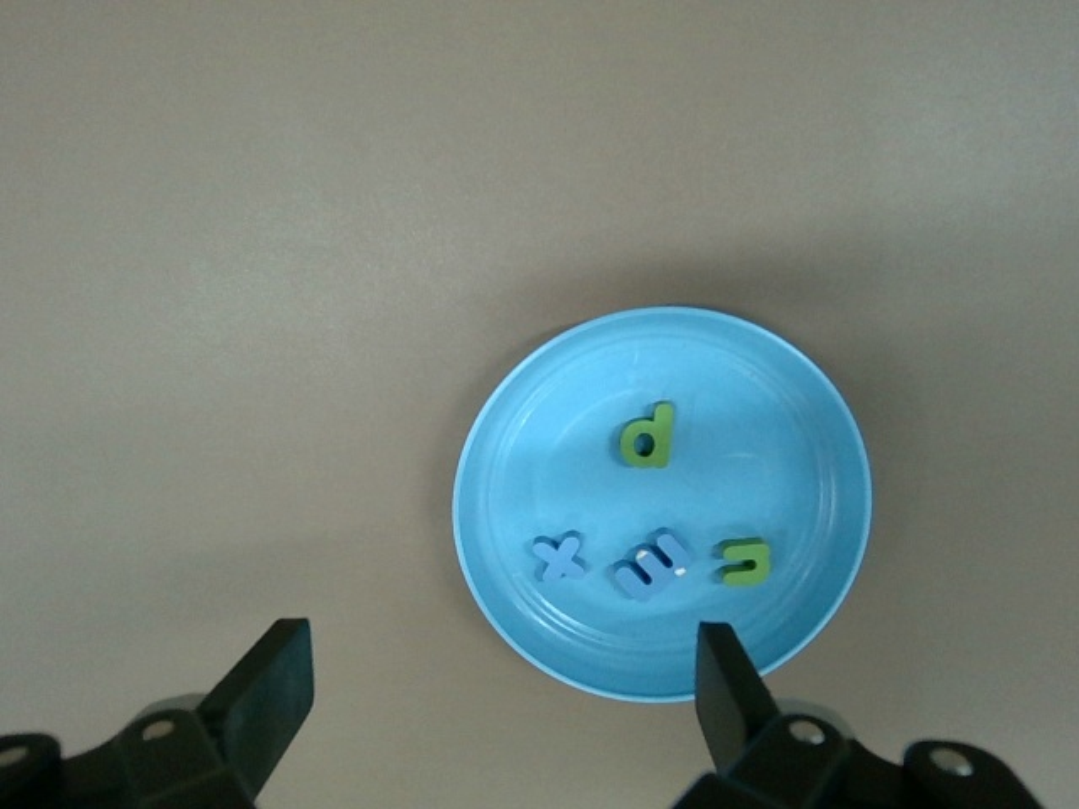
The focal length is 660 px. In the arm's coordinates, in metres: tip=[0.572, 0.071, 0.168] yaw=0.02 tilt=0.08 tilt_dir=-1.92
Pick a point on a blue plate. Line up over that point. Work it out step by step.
Blue plate: pixel (665, 471)
Spot straight below the gripper: (534, 479)
Error right in the picture ≈ 0.065 m
Error up in the picture ≈ 0.004 m
Picture right, in the arm's axes = (cos(yaw), sin(yaw)) = (cos(0.02), sin(0.02)) = (1.000, 0.020)
Picture up, in the arm's axes = (-sin(yaw), cos(yaw)) = (-0.020, 1.000)
Move = error right · picture right + error up · picture up = 0.065 · (1.000, 0.020) + 0.004 · (-0.020, 1.000) = (0.065, 0.005) m
New position = tip + move = (0.572, 0.071) + (0.065, 0.005) = (0.637, 0.076) m
Length of the move = √(0.065² + 0.005²) = 0.065 m
Already lined up (within 0.02 m)? 0.065 ≥ 0.02, so no
